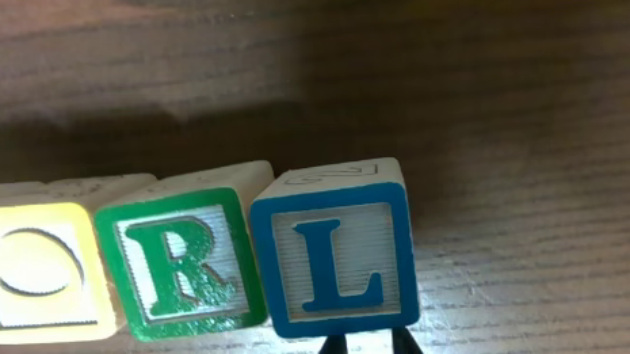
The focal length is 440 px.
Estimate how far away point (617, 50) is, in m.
0.10
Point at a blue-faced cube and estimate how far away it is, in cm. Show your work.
Pixel: (329, 214)
Endpoints: (259, 259), (411, 240)
Span in the image = √((411 - 259)² + (259 - 240)²) = 153 px
Actual span ≈ 3.0 cm
Depth = focal length × actual span / span in the image = 440 × 3.0 / 153 = 8.6 cm
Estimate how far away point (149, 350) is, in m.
0.13
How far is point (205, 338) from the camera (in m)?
0.12
